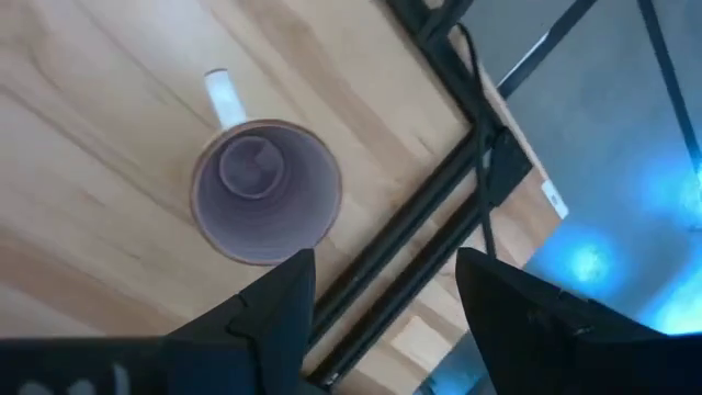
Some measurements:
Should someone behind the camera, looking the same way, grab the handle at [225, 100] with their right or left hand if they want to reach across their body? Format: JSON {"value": "right"}
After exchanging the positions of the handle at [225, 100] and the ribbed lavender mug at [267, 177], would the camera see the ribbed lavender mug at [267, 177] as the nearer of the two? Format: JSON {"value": "yes"}
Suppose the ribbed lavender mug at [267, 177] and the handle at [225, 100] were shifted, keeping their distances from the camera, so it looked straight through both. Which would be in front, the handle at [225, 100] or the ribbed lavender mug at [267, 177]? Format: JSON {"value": "the handle"}
